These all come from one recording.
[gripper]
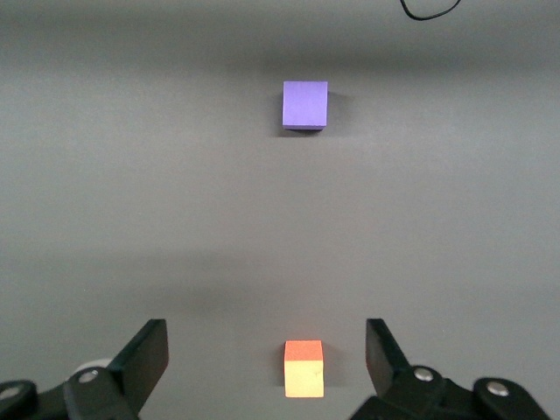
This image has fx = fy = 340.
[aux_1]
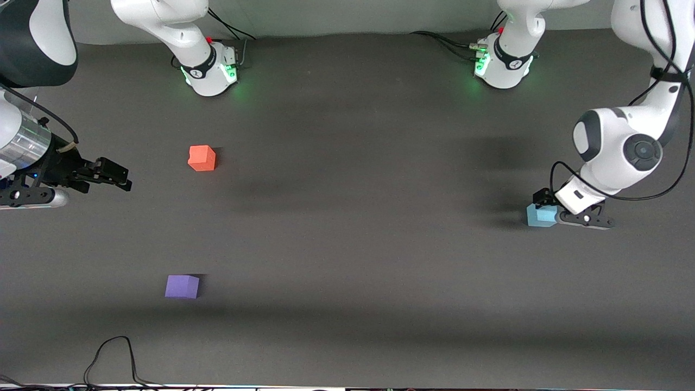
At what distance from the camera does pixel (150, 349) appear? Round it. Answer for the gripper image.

13 centimeters

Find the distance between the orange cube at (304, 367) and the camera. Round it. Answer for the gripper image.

53 centimeters

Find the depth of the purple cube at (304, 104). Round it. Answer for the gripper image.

47 centimeters

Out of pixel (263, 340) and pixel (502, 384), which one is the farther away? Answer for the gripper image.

pixel (263, 340)

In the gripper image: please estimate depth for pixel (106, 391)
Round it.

10 centimeters

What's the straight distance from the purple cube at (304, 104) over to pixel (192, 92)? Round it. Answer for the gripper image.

19 centimeters

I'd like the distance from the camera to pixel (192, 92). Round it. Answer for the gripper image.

53 centimeters

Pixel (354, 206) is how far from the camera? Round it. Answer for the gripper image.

55 centimeters

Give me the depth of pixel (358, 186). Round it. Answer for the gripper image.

54 centimeters

